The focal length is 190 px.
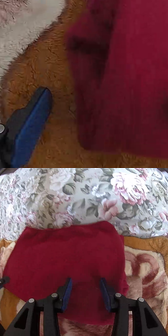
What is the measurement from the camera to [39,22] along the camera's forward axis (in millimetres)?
131

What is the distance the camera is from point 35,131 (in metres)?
0.096

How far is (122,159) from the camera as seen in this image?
12.8cm

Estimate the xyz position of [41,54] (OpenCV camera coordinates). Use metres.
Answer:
(-0.029, -0.019, 0.127)

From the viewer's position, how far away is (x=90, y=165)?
0.121 metres

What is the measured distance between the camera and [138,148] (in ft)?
0.375

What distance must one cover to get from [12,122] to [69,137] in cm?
4.6

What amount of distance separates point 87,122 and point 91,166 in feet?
0.104

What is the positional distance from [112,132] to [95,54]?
0.167ft

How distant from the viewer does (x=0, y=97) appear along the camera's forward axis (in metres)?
0.112

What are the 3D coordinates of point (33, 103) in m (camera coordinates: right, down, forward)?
(-0.026, 0.011, 0.099)

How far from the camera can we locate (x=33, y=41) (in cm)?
12.7

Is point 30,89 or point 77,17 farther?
point 77,17

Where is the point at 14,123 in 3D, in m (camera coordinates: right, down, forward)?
(-0.033, 0.019, 0.086)

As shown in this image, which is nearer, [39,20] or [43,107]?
[43,107]

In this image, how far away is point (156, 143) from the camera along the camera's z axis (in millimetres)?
115

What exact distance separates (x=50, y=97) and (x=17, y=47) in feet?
0.131

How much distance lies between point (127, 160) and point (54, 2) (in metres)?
0.129

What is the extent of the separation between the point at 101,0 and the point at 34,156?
108mm

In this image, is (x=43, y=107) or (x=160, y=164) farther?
(x=160, y=164)

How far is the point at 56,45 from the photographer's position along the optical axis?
0.132m
